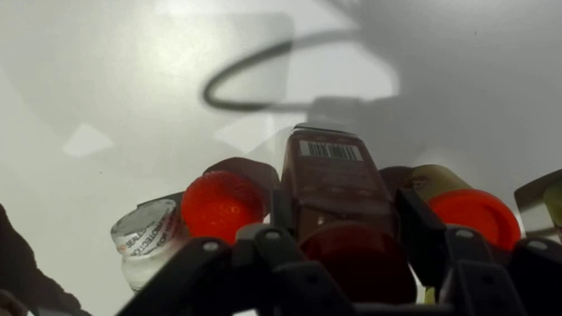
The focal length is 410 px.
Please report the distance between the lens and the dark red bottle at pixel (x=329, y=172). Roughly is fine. Maybe 7 in.
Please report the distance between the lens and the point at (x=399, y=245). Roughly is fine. Maybe 6 in.
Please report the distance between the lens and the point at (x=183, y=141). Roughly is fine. Maybe 9 in.
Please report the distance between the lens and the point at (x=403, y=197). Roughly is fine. Maybe 6 in.
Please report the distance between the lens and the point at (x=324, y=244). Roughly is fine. Maybe 5 in.
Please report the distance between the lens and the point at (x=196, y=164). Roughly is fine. Maybe 10 in.
